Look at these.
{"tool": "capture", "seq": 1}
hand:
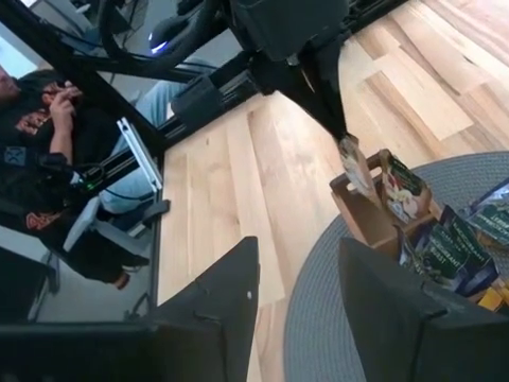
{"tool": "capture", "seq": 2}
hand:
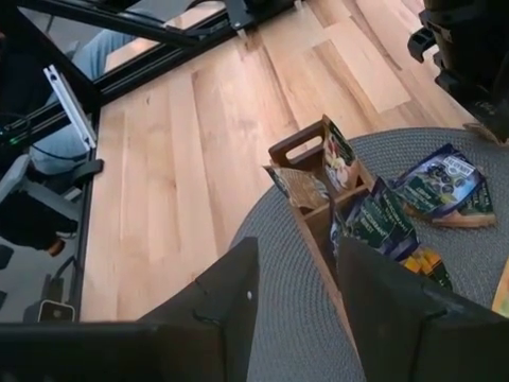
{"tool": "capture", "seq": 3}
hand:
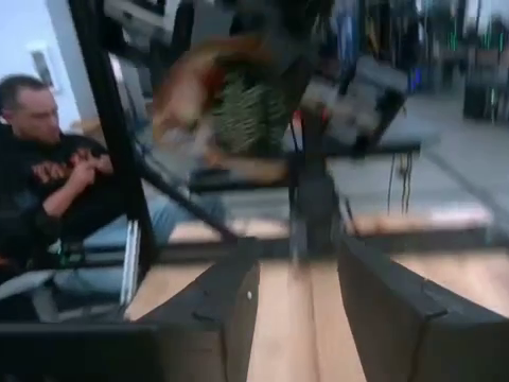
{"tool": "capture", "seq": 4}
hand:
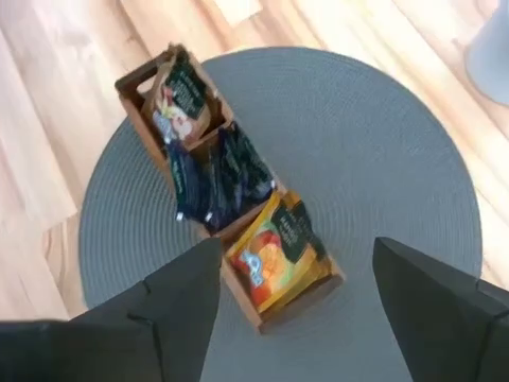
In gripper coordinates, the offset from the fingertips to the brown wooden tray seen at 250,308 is 0.02 m left, 0.11 m down and 0.11 m forward.
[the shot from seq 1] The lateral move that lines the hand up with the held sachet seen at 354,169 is 0.06 m right.
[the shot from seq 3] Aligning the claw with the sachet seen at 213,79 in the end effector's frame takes 0.04 m left and 0.05 m up.
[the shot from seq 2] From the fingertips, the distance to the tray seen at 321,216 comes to 0.21 m.
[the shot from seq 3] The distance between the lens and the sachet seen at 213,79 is 0.16 m.
